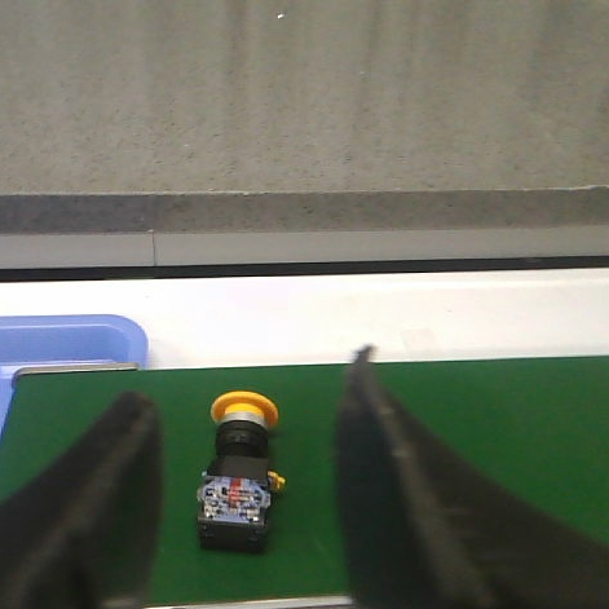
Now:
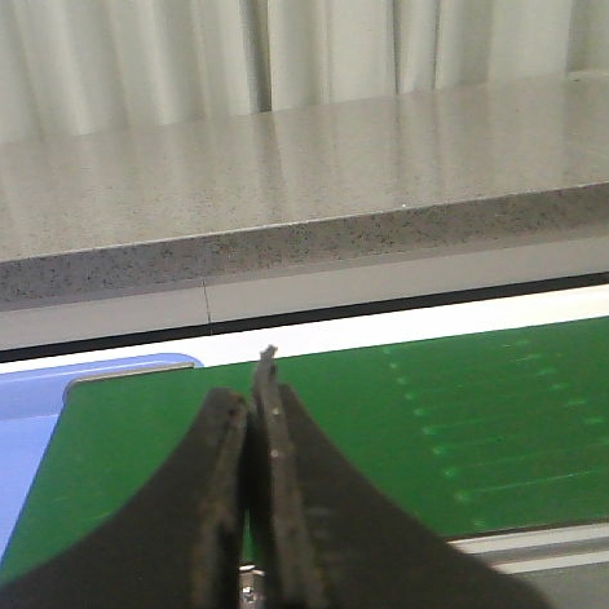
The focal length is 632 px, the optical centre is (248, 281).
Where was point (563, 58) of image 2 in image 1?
out of view
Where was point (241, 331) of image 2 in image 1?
[185, 278]
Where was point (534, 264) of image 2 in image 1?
[466, 247]
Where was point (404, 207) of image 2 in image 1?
[358, 189]
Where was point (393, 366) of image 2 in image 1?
[318, 394]
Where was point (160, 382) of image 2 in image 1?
[107, 381]
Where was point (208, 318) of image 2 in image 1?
[154, 262]
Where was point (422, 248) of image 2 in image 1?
[367, 226]
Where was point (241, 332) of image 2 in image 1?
[185, 279]
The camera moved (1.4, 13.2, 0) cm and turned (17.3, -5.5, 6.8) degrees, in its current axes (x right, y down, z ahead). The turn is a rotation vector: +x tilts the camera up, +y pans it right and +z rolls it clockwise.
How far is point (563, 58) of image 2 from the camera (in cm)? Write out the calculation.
Match in image 1: out of view, so can't triangulate
Estimated depth ≈ 99.2 cm
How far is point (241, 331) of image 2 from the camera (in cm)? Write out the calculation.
Match in image 1: (185, 278)
Lens distortion: small
Without the rotation = (185, 278) rotated by (-17.3, 5.5, -6.8) degrees = (256, 478)
Parallax in y = 478 − 331 = 147 px
Pixels from centre = 478 − 281 = 197 px
Depth = (focal length × move down − pixels from centre × move ahead) ÷ parallax = (632 × 13.2 − 197 × 0) ÷ 147 = (8342.4 − 0) ÷ 147 = 8342.4 ÷ 147 = 56.8 cm
